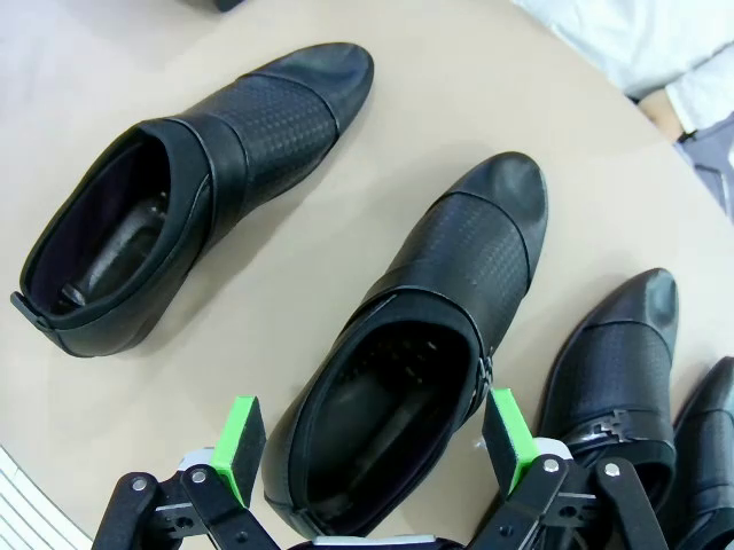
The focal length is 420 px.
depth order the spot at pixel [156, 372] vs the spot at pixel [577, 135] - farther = The spot at pixel [577, 135]
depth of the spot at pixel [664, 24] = 0.284 m
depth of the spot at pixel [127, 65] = 0.268 m
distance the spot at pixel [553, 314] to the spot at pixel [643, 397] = 0.093 m
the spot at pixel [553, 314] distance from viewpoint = 0.288 m
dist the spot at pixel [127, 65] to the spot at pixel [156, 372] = 0.244 m
